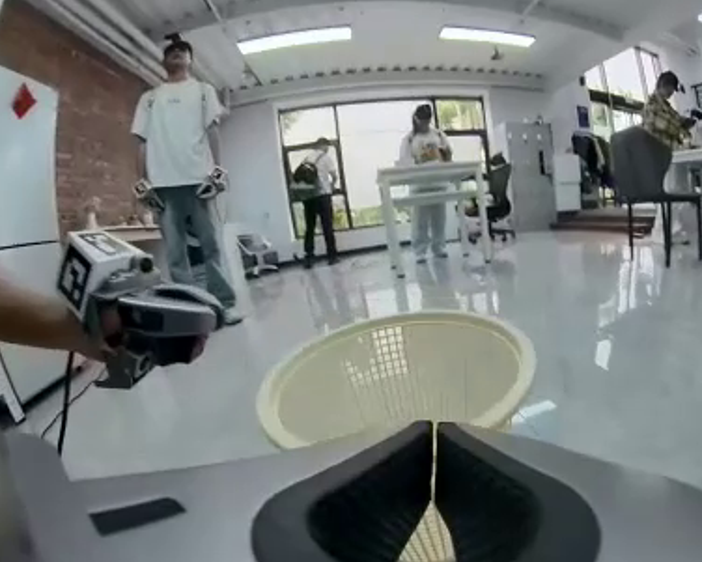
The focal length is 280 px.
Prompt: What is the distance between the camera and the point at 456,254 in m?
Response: 2.63 meters

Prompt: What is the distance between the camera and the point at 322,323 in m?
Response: 1.40 meters

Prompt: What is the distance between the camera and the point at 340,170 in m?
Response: 4.60 meters

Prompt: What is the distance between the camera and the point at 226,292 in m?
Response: 1.77 meters

